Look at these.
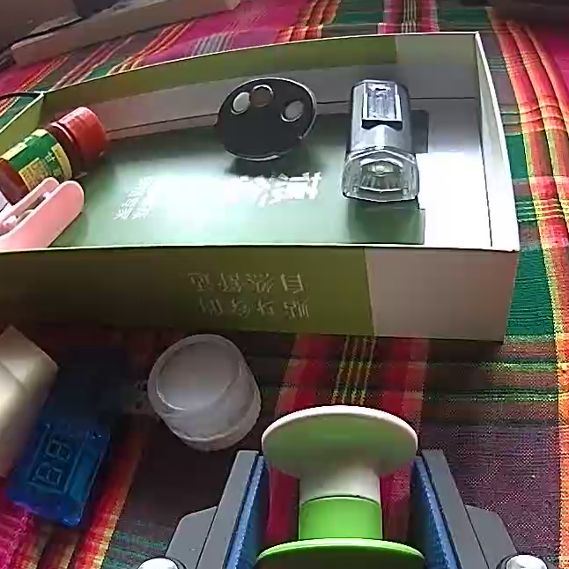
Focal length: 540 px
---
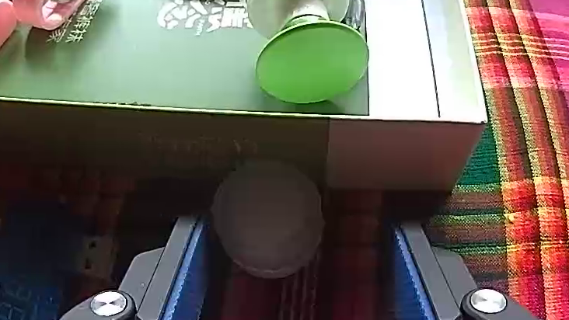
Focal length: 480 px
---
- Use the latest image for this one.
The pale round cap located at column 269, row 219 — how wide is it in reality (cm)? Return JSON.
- {"result_cm": 2.9}
